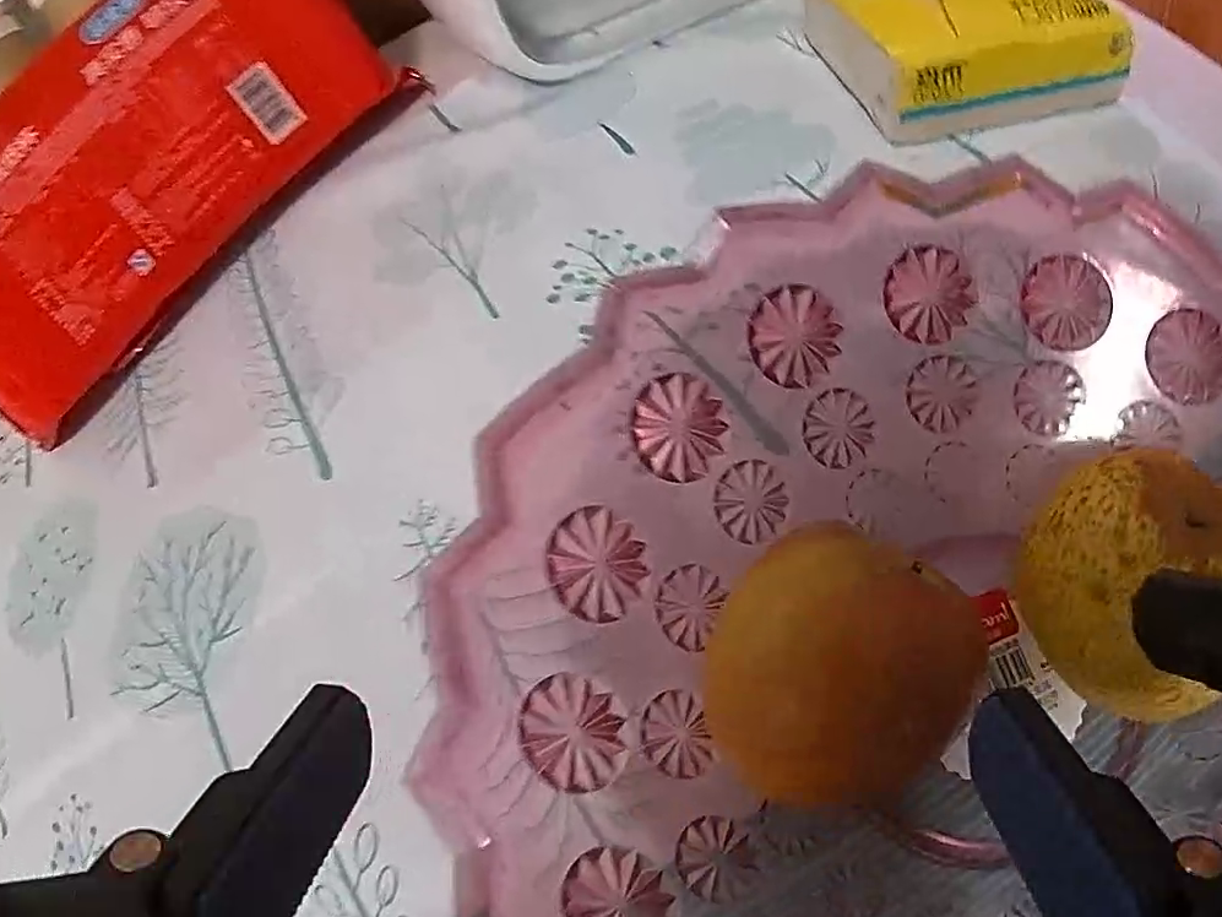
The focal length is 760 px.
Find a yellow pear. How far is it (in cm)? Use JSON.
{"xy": [846, 652], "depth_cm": 14.4}
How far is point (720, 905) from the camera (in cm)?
15.9
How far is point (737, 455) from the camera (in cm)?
20.7
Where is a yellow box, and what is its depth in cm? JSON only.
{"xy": [941, 49], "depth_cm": 25.1}
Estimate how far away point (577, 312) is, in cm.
28.1
